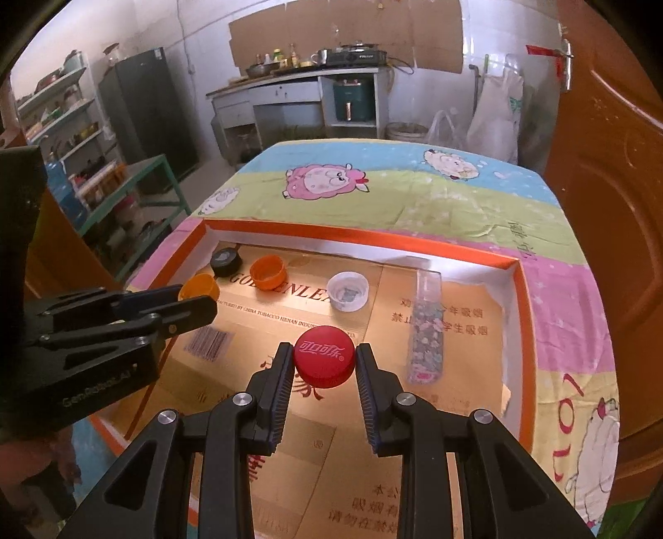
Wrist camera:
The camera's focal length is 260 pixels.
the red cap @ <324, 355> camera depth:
4.5 in
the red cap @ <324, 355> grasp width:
1.2 in
